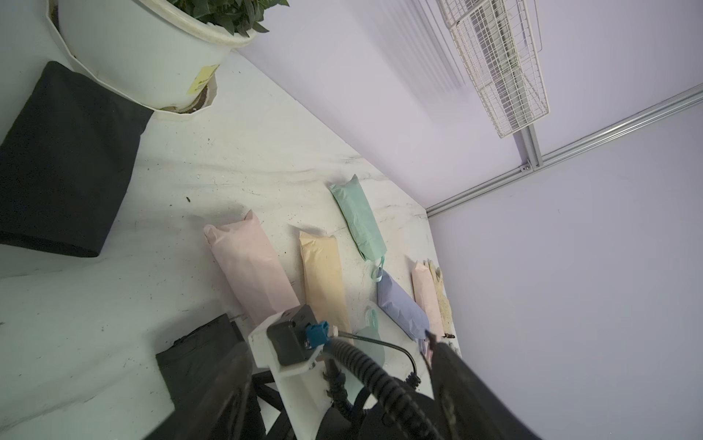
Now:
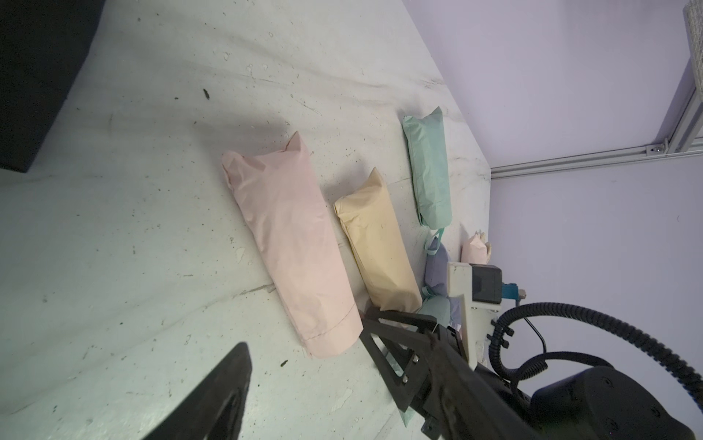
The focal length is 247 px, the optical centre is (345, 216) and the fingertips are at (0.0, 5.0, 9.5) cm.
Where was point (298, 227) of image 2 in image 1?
[255, 264]
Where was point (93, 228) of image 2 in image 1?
[128, 285]
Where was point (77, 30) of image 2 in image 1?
[121, 183]
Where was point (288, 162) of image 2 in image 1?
[245, 226]
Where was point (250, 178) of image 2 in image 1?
[220, 237]
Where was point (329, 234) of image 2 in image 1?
[278, 268]
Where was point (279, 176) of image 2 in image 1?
[239, 234]
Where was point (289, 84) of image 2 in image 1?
[240, 183]
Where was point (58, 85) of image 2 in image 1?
[113, 210]
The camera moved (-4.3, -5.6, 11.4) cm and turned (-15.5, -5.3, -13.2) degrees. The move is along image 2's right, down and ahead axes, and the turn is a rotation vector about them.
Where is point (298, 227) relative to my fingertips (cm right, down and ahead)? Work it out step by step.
Match in image 1: (255, 264)
Lens distortion: small, but non-square pixels can throw off triangulation
Depth by eye ~ 18.3 cm
Right of the camera = (x - centre x) * depth / focal length = (298 - 345) * 18.3 / 247 = -3.5 cm
Down from the camera = (y - centre y) * depth / focal length = (227 - 216) * 18.3 / 247 = 0.8 cm
Offset = (right, down, depth) - fingertips = (-3.5, 0.8, 18.3) - (0.0, 5.0, 9.5) = (-3.5, -4.2, 8.8) cm
Between the fingers? no
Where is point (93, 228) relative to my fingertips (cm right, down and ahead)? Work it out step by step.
Match in image 1: (128, 285)
Lens distortion: small
Without the rotation = (128, 285) rotated by (15.5, 5.3, 13.2) degrees = (166, 170)
Parallax in x = 166 - 93 = 73 px
Pixels from centre = 166 - 345 = -179 px
Depth = (focal length * move right - pixels from centre * move ahead) / parallax = (247 * (-4.3) - (-179) * 11.4) / 73 = (-1062.1 - (-2040.6)) / 73 = 978.5 / 73 = 13.4 cm
Right of the camera = (x - centre x) * depth / focal length = (93 - 345) * 13.4 / 247 = -13.7 cm
Down from the camera = (y - centre y) * depth / focal length = (228 - 216) * 13.4 / 247 = 0.7 cm
Offset = (right, down, depth) - fingertips = (-13.7, 0.7, 13.4) - (0.0, 5.0, 9.5) = (-13.7, -4.3, 3.9) cm
Between the fingers? no
